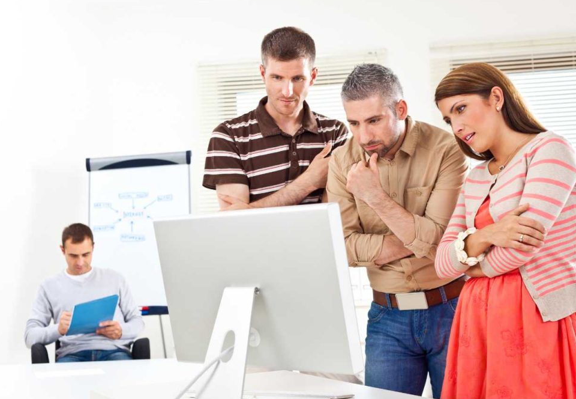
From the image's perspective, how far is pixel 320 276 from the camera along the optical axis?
131 centimetres

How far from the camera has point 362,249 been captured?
6.67 feet

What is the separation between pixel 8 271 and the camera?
4.10m

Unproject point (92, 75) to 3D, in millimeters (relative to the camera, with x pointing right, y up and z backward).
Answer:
(-1510, 958, -5040)

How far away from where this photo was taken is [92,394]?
1.72 m

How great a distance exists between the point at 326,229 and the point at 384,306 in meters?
0.86

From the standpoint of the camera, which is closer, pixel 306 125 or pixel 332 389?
pixel 332 389

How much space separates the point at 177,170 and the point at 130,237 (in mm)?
561

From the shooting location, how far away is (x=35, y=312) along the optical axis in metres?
3.77

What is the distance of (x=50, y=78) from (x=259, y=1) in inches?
64.5

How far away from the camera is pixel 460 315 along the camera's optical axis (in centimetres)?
169

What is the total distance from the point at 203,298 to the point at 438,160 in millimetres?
935

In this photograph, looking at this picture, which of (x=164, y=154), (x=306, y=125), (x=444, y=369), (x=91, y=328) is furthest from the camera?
(x=164, y=154)

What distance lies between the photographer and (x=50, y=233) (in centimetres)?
458

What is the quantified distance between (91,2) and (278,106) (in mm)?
3330

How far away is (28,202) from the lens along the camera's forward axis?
4.35 m

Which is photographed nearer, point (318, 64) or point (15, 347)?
point (15, 347)

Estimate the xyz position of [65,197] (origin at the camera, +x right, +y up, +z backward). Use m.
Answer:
(-1.62, 0.01, -4.76)

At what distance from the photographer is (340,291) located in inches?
51.3

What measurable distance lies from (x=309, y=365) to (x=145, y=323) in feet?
12.7

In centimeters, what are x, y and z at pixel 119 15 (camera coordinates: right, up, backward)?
(-134, 146, -518)

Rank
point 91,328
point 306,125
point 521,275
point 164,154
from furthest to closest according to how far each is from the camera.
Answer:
point 164,154
point 91,328
point 306,125
point 521,275

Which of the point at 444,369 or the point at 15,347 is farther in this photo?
the point at 15,347
